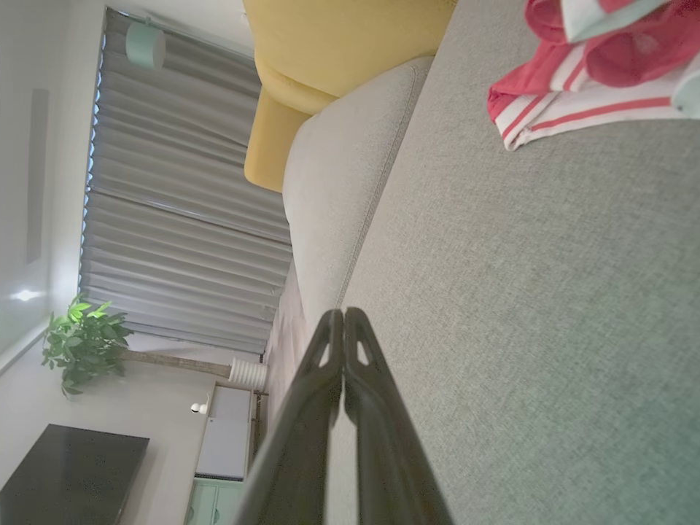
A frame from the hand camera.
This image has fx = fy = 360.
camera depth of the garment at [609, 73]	0.13 m
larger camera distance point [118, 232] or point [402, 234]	point [118, 232]
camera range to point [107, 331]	2.99 m
